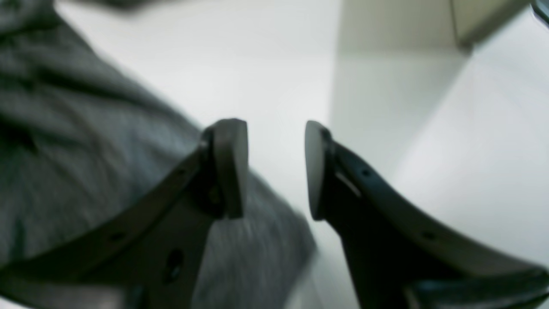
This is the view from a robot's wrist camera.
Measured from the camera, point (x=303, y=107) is 0.22 m away.
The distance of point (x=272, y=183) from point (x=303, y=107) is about 0.08 m.
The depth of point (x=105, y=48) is 0.20 m.
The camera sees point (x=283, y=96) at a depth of 0.22 m.
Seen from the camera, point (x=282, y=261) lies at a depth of 0.17 m.
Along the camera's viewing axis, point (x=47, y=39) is 0.19 m out.
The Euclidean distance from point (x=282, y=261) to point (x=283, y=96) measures 0.14 m.
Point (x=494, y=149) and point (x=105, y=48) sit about 0.40 m from each other.
